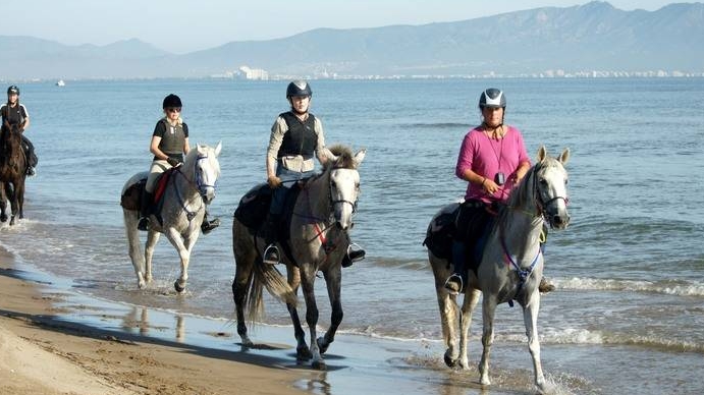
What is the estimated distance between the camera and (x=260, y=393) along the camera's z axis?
939cm

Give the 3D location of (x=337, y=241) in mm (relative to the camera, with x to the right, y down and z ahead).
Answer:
(-140, 434, 10938)

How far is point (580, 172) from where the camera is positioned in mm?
34518

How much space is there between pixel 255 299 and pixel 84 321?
2.15 metres

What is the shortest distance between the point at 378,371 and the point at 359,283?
5976 mm

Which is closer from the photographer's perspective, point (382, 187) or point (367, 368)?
point (367, 368)

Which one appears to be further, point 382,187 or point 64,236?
point 382,187

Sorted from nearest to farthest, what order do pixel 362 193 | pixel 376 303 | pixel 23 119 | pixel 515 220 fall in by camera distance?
pixel 515 220
pixel 376 303
pixel 23 119
pixel 362 193

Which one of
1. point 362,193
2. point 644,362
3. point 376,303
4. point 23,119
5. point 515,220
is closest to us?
point 515,220

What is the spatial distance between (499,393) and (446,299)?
4.21 feet

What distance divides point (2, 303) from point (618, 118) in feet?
200

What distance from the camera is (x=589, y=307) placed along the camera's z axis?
14488 millimetres

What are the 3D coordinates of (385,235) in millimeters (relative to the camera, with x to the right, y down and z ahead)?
(662, 752, 22000)

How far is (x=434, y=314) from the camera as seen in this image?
1419 cm

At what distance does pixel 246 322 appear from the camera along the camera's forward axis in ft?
41.4

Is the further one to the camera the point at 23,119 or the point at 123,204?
the point at 23,119

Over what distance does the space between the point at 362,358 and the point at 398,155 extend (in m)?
32.9

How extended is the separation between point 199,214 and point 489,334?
240 inches

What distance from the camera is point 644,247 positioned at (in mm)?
19851

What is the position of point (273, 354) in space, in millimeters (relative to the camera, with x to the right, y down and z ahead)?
(-813, 1630, 11573)

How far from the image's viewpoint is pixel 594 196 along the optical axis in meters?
27.8

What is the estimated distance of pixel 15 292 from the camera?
49.1ft

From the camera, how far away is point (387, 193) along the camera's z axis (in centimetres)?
2958
